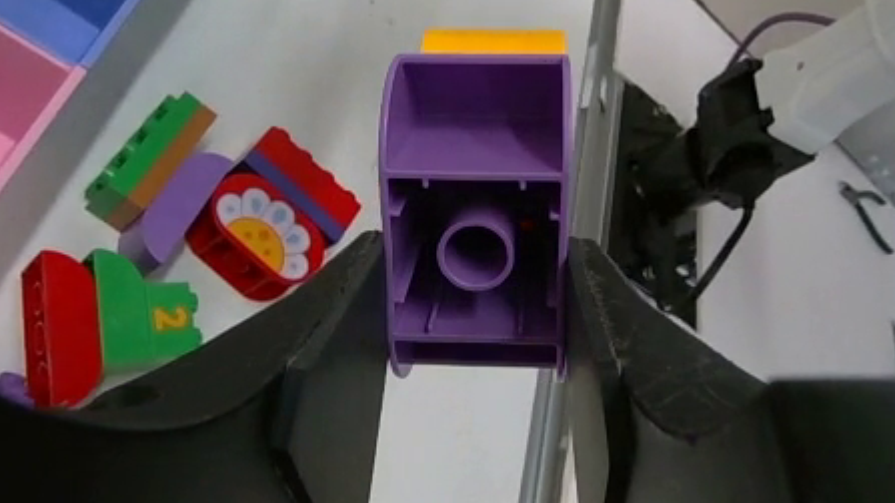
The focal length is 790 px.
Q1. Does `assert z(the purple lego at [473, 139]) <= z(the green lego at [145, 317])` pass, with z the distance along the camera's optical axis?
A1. yes

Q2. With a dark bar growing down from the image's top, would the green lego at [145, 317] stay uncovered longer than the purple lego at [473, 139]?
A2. yes

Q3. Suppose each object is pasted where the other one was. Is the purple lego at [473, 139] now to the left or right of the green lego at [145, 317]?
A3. left

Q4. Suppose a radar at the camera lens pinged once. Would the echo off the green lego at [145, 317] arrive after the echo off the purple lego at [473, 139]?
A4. yes

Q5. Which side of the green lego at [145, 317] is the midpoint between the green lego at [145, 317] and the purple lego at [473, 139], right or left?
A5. right

